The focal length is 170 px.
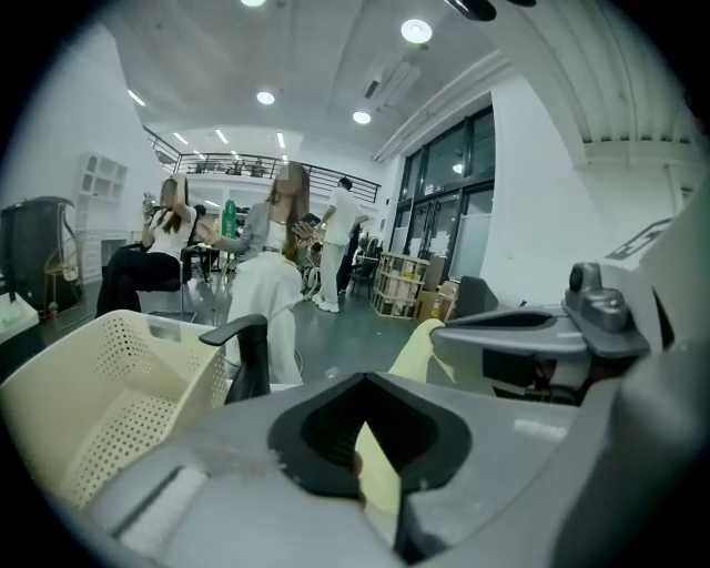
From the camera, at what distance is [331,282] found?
215.4 centimetres

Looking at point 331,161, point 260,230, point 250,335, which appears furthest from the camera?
point 331,161

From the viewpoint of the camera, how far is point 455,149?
2833mm

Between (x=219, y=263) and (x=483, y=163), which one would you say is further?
(x=219, y=263)

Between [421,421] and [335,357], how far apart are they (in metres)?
1.237

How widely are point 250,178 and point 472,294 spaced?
20.142 ft

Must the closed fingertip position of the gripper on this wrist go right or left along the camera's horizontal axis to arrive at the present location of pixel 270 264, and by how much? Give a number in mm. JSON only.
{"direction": "left", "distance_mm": 337}

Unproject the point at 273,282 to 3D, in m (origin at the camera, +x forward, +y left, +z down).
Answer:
(0.535, 0.299, -0.027)

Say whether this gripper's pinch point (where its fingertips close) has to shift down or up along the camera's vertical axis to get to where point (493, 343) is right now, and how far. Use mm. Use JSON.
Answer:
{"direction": "up", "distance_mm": 22}

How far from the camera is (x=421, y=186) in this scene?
3.922 m

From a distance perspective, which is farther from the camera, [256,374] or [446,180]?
[446,180]

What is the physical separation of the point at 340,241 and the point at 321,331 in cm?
110.7

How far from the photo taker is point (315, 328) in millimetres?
1567

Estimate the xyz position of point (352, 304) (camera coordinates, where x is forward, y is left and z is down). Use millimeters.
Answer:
(2553, 133, 221)

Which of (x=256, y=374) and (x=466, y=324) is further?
(x=256, y=374)

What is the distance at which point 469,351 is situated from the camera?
9.2 cm

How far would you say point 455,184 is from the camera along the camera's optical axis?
274.1cm

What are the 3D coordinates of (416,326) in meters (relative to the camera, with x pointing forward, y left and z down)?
(2.156, -0.744, 0.489)

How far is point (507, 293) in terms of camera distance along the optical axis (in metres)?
1.675

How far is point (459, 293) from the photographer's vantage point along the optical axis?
148.3 cm

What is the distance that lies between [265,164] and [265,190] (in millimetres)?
1016

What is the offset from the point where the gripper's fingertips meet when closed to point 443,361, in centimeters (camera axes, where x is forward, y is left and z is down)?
(0.8, -5.6, 0.2)

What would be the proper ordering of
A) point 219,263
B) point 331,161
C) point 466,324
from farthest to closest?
point 331,161 → point 219,263 → point 466,324

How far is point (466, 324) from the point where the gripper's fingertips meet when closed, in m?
0.082

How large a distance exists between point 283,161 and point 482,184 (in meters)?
5.577

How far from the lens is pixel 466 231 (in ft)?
8.778

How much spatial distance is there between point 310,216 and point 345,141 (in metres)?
5.928
